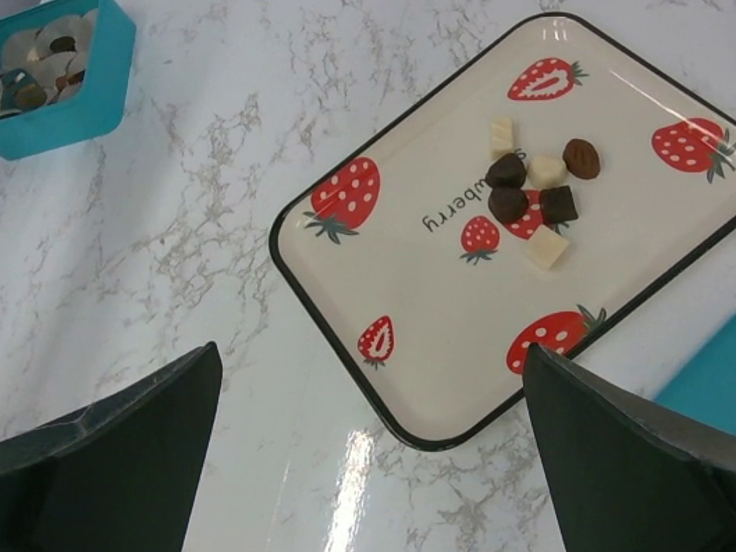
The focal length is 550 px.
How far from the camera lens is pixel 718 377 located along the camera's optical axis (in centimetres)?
36.0

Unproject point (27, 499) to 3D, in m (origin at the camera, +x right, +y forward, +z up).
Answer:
(-0.044, 0.069, -0.029)

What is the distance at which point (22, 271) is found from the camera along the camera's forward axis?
0.610 m

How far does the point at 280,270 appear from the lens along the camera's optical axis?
19.09 inches

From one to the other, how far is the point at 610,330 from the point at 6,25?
81.8 centimetres

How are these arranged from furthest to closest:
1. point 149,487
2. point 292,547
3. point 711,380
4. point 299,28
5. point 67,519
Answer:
point 299,28 → point 292,547 → point 711,380 → point 149,487 → point 67,519

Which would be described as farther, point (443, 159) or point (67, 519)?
point (443, 159)

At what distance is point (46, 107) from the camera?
23.89 inches

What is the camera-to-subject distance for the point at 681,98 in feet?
1.432

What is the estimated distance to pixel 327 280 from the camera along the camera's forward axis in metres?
0.482

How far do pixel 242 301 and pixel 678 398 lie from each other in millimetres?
362

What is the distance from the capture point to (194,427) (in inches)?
5.09

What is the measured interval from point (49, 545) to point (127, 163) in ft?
2.030

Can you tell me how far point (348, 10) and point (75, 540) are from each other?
0.626 meters

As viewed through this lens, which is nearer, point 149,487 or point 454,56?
point 149,487

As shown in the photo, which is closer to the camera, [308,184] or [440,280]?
[440,280]

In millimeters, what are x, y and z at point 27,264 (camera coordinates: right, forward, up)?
(-383, 611, 13)

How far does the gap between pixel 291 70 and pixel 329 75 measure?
0.159 ft

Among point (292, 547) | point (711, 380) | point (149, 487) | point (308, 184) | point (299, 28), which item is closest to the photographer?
point (149, 487)

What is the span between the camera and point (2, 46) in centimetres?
72.6

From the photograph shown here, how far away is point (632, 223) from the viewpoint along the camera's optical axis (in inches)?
16.49

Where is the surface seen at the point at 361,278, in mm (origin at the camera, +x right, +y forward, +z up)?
(-6, 473, -2)

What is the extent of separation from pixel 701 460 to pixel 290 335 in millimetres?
423
